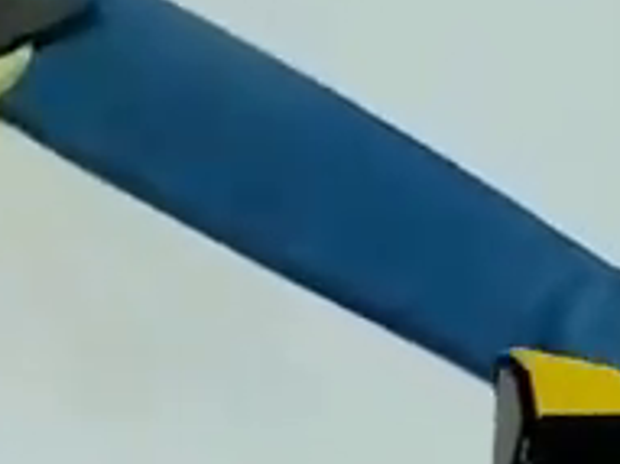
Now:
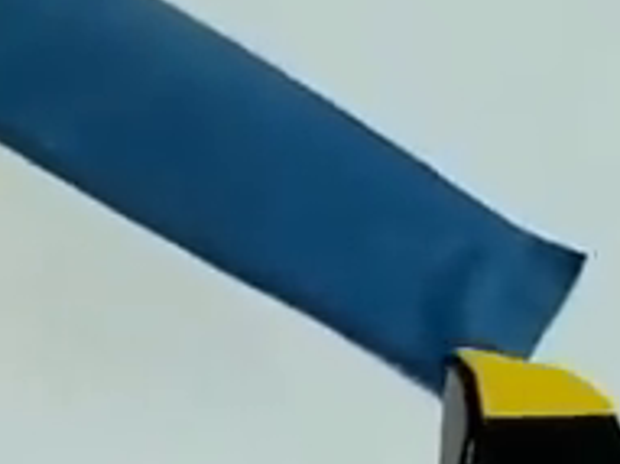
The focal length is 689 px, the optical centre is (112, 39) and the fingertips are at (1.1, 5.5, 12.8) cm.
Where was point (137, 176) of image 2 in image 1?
[261, 223]
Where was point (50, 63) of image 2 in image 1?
[171, 117]
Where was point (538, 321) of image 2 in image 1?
out of view
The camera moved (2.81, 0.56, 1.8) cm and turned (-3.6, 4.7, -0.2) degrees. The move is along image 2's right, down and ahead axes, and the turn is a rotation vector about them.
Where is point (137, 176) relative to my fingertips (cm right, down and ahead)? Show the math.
In image 1: (261, 223)
Lens distortion: too large to triangulate
Estimated depth: about 25.4 cm
Right of the camera = (x - centre x) * depth / focal length = (137 - 112) * 25.4 / 689 = 0.9 cm
Down from the camera = (y - centre y) * depth / focal length = (176 - 39) * 25.4 / 689 = 5.1 cm
Offset = (right, down, depth) - fingertips = (0.9, 5.1, 25.4) - (1.1, 5.5, 12.8) = (-0.2, -0.4, 12.6) cm
Is that point where the fingertips would close? no
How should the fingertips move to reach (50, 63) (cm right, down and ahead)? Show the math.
In image 1: (171, 117)
Lens distortion: small
Without the rotation = (171, 117) rotated by (3.6, -4.7, 0.2) degrees = (114, 73)
Disparity in x = 114 - 50 = 64 px
Pixels from centre = 114 - 112 = 2 px
Depth = (focal length * move right - pixels from centre * move ahead) / disparity = (689 * 2.81 - 2 * 1.8) / 64 = (1936.09 - 3.6) / 64 = 1932.49 / 64 = 30.2 cm
Right of the camera = (x - centre x) * depth / focal length = (50 - 112) * 30.2 / 689 = -2.7 cm
Down from the camera = (y - centre y) * depth / focal length = (63 - 39) * 30.2 / 689 = 1.1 cm
Offset = (right, down, depth) - fingertips = (-2.7, 1.1, 30.2) - (1.1, 5.5, 12.8) = (-3.8, -4.4, 17.4) cm
Is that point where the fingertips would close? no
